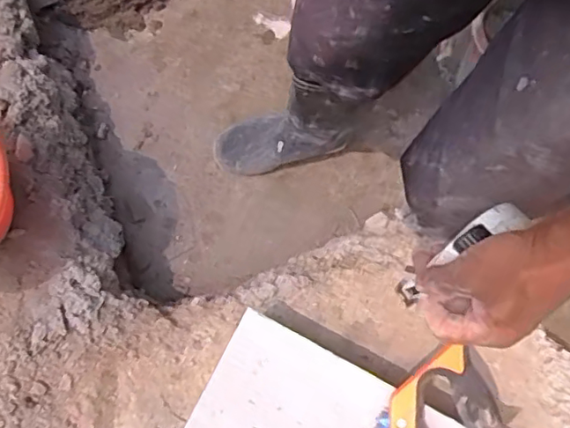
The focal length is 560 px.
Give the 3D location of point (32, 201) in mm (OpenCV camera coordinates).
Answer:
(-365, -18, 769)

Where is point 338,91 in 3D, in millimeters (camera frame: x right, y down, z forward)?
(60, -144, 663)

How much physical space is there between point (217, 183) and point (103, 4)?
40.8cm

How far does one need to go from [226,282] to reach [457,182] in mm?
529

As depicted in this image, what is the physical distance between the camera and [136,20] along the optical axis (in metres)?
1.056

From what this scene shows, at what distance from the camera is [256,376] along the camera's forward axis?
0.628 metres

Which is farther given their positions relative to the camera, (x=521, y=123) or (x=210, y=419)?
(x=210, y=419)

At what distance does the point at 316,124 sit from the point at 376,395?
418mm

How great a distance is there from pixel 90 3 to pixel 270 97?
386mm

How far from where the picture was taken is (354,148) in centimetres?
106.4

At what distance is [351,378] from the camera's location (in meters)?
0.630

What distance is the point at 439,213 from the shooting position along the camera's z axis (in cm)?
54.5

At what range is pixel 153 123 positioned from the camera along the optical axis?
101.6 centimetres

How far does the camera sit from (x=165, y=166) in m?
1.002

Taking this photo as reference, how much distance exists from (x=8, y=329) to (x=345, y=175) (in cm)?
62.6

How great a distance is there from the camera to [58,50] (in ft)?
3.271

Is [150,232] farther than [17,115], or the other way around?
[150,232]

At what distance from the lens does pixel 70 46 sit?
39.85 inches

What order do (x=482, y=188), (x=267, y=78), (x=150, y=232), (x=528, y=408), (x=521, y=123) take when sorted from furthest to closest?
(x=267, y=78) > (x=150, y=232) > (x=528, y=408) > (x=482, y=188) > (x=521, y=123)

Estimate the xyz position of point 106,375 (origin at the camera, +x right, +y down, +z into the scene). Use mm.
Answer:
(-236, 212, 720)

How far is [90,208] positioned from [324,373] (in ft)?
1.472

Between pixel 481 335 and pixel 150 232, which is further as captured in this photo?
pixel 150 232

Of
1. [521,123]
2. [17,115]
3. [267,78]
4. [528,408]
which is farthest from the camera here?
[267,78]
